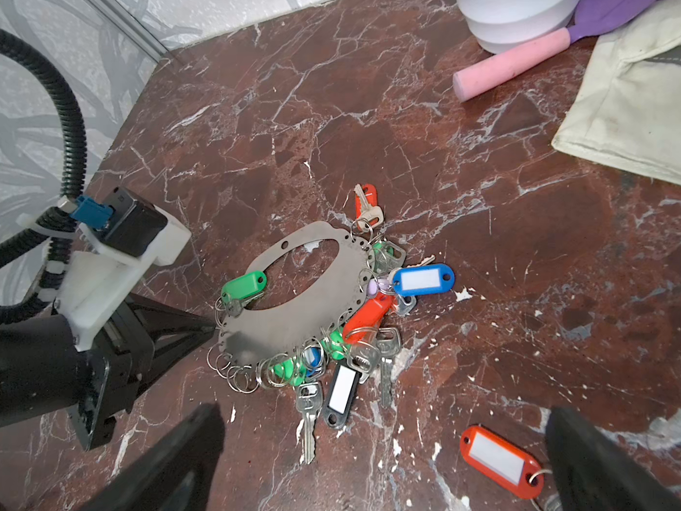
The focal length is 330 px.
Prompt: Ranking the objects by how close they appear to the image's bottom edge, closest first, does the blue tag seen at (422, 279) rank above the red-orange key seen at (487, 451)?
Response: No.

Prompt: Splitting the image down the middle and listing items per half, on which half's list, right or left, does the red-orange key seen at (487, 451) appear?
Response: Right.

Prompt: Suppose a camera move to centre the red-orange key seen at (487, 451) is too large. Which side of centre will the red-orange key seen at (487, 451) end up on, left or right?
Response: Left.

